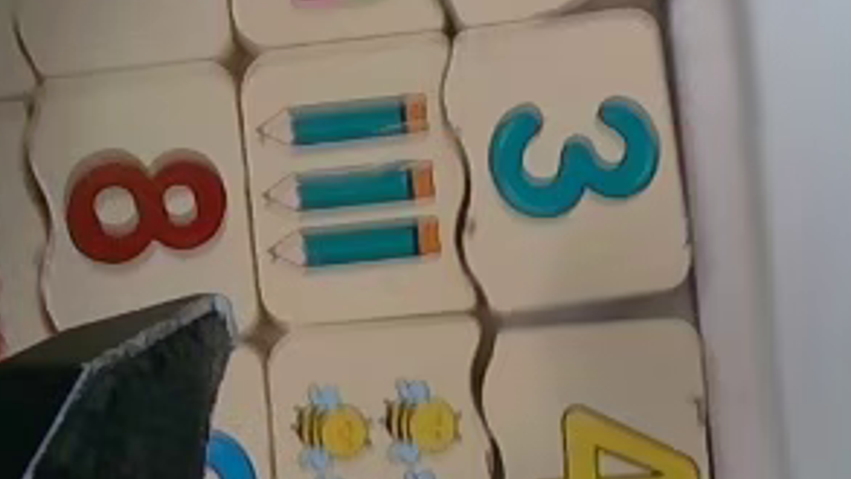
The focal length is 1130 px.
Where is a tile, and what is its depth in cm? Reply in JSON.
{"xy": [591, 407], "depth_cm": 14.2}
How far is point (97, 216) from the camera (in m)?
0.146
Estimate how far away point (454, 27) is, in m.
0.144
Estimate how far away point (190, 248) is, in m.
0.145
